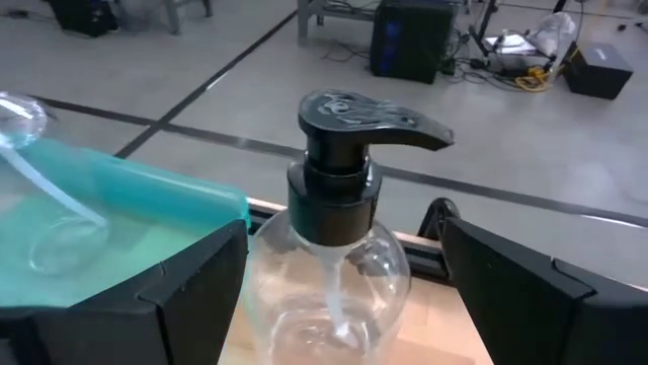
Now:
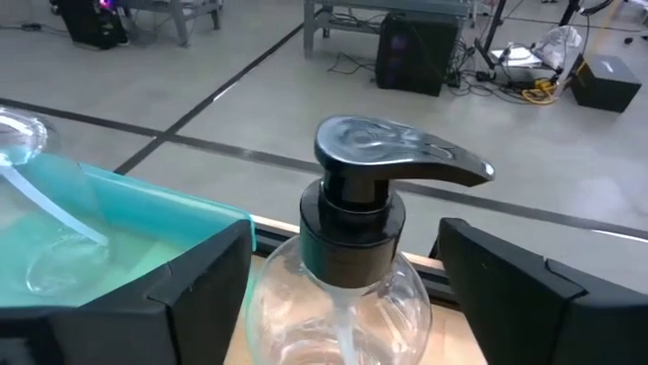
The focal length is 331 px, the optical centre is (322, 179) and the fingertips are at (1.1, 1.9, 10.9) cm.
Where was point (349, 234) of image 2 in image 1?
[331, 197]
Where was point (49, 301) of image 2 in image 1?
[47, 285]
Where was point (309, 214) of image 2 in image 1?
[296, 181]
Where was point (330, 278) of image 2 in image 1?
[316, 238]
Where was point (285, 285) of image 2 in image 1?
[277, 254]
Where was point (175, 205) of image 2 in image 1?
[172, 188]
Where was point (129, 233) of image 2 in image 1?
[127, 215]
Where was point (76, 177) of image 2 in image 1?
[76, 161]
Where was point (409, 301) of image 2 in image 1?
[389, 264]
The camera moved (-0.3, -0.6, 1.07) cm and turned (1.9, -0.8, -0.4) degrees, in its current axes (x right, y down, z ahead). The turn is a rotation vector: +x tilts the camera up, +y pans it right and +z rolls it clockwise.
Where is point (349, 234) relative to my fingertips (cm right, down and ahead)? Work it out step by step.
In image 1: (331, 197)
Lens distortion: small
With the camera's turn undone = (331, 197) rotated by (-1.9, 0.8, 0.4) degrees = (335, 208)
Parallax in y = 208 - 234 = -26 px
Pixels from centre = 208 - 179 = 29 px
Depth = (focal length * move down - pixels from centre * move ahead) / parallax = (331 * (-0.6) - 29 * 1.07) / (-26) = (-198.6 - 31.03) / (-26) = -229.63 / (-26) = 8.8 cm
Right of the camera = (x - centre x) * depth / focal length = (349 - 322) * 8.8 / 331 = 0.7 cm
Down from the camera = (y - centre y) * depth / focal length = (234 - 179) * 8.8 / 331 = 1.5 cm
From the fingertips = (right, down, depth) - fingertips = (0.7, 1.5, 8.8) - (1.1, 1.9, 10.9) = (-0.4, -0.4, -2.1) cm
If I closed now, would that point be between the fingertips? maybe
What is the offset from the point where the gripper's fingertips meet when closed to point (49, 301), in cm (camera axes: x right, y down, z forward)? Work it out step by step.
In image 1: (47, 285)
Lens distortion: small
With the camera's turn undone = (47, 285) rotated by (-1.9, 0.8, 0.4) degrees = (51, 294)
Parallax in y = 294 - 301 = -7 px, too small to triangulate
Estimated depth ≈ 24.0 cm
Right of the camera ≈ -20.2 cm
Down from the camera ≈ 9.0 cm
From the fingertips = (right, down, depth) - fingertips = (-20.2, 9.0, 24.0) - (1.1, 1.9, 10.9) = (-21.3, 7.1, 13.1) cm
If I closed now, would that point be between the fingertips? no
